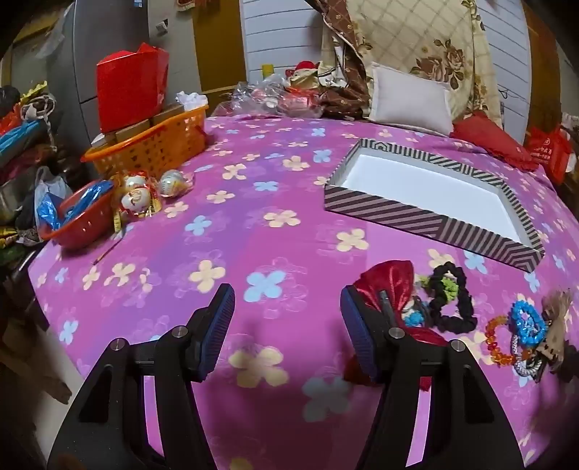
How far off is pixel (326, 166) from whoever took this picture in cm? Estimated at 38.1 centimeters.
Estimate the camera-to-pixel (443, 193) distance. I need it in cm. It's 29.8 centimeters away.
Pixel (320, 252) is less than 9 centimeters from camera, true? nope
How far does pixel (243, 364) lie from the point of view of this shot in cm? Approximately 14.3 centimeters.
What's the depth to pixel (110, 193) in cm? 25.8 centimeters, roughly.
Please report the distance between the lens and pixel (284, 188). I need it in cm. Maybe 33.1 centimeters.
